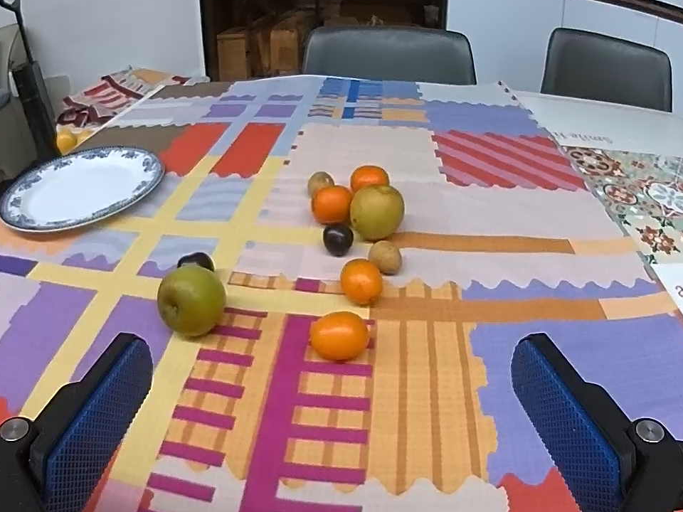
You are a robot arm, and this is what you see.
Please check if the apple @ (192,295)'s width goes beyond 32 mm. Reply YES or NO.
YES

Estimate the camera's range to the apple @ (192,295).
27.2 cm

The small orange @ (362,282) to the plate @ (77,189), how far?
37.8 cm

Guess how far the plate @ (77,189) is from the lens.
47.4 cm

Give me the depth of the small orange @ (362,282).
31.1 cm

